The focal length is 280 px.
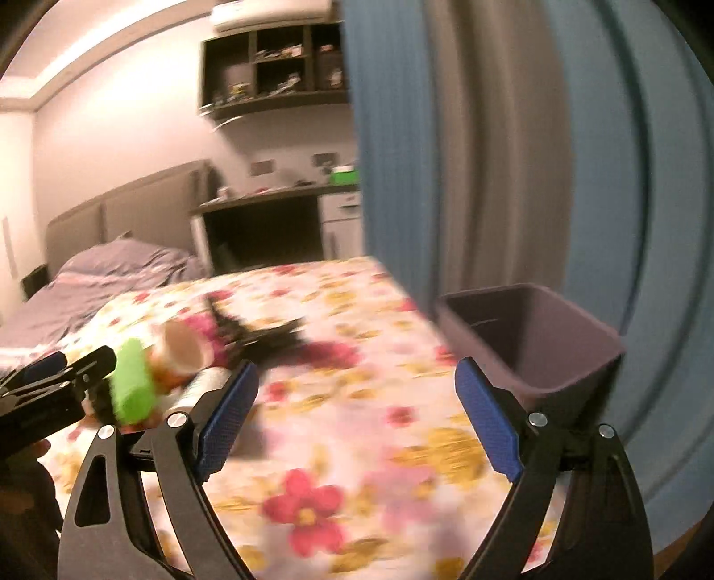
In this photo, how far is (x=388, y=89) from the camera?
762mm

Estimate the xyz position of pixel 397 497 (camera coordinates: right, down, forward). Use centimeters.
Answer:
(3.5, 16.7, 17.7)

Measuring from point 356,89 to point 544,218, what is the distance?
46.97 inches

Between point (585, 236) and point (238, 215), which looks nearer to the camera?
point (585, 236)

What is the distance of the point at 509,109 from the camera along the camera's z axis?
1.111 feet

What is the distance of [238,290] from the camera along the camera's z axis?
0.592m

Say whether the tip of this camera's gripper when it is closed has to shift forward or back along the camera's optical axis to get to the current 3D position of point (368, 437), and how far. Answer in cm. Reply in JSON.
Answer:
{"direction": "forward", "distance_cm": 10.9}

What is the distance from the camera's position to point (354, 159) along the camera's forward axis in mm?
1862

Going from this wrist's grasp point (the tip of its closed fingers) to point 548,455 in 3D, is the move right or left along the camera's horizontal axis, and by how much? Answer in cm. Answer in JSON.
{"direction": "right", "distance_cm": 5.2}

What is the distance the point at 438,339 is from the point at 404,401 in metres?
0.127

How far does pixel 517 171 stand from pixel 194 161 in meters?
2.000

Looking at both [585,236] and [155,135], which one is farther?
[155,135]

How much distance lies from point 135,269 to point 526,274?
71.97 inches

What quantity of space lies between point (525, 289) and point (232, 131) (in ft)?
6.611

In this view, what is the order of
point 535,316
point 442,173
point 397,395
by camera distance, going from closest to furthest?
1. point 397,395
2. point 535,316
3. point 442,173

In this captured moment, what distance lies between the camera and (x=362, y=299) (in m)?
0.508

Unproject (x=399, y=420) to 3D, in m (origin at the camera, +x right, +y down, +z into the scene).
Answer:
(0.046, 0.130, 0.255)

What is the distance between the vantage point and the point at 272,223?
163.1cm

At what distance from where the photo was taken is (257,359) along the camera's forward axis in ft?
1.160

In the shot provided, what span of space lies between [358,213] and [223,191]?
0.800 meters

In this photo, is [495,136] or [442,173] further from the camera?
[442,173]

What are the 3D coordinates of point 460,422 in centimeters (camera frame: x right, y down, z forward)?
(10.7, 13.1, 24.2)

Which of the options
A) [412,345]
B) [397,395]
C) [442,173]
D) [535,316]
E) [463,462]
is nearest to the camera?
[463,462]

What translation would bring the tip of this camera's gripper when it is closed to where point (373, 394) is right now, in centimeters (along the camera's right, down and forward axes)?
(2.0, 7.8, 16.4)

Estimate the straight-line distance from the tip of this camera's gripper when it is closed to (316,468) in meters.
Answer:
0.148

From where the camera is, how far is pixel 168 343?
244 mm

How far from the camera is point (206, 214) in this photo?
1.373 meters
